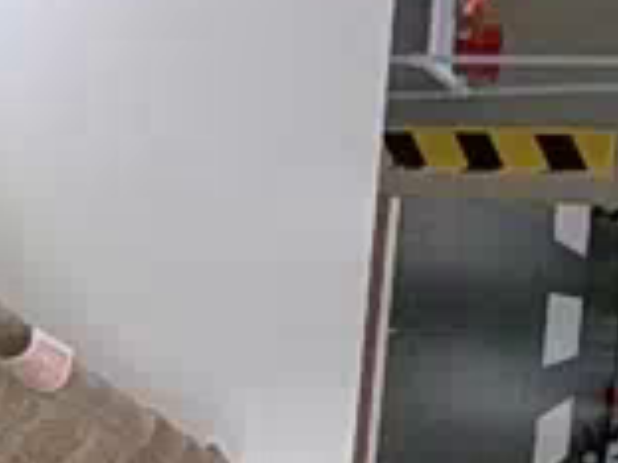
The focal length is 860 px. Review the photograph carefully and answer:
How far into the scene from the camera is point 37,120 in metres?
0.308

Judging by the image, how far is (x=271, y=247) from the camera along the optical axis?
465mm

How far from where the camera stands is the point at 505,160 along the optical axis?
6.882 ft

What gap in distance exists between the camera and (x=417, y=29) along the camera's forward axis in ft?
7.196

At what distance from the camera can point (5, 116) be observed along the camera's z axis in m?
0.294

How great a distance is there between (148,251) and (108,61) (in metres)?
0.082

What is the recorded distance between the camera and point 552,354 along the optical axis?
22.070ft

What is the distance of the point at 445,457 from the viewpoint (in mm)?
4112

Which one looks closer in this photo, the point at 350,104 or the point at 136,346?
the point at 136,346

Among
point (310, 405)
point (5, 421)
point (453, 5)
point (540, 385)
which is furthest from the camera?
point (540, 385)

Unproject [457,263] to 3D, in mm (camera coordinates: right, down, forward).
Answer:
(682, 154, 4082)

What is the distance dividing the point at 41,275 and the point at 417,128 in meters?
1.904

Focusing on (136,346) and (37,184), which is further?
(136,346)

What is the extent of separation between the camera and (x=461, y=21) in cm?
191.2

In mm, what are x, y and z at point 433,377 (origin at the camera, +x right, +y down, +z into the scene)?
(545, 655, 3841)

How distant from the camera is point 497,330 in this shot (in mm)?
4940

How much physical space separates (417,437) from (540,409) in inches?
118.85

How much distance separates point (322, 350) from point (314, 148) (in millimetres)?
124

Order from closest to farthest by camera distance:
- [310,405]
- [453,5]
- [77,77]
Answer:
[77,77]
[310,405]
[453,5]

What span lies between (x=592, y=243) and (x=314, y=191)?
8446 mm

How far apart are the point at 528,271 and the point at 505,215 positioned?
817 millimetres

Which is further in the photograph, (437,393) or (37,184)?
(437,393)

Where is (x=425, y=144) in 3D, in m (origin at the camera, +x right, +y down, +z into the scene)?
(0.282, -0.211, 2.172)
